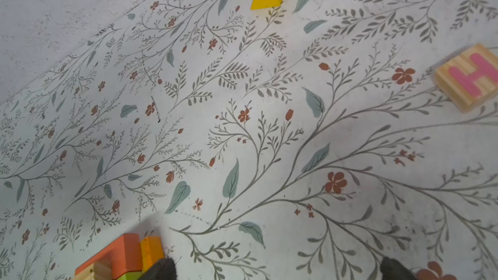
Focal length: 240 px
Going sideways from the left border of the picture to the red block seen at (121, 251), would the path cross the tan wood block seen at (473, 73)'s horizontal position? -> No.
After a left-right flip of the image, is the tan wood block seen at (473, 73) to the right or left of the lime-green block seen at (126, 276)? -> Left.
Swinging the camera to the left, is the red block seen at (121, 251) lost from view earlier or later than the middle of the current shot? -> Later.
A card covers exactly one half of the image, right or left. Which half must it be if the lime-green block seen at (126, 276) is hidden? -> Left.
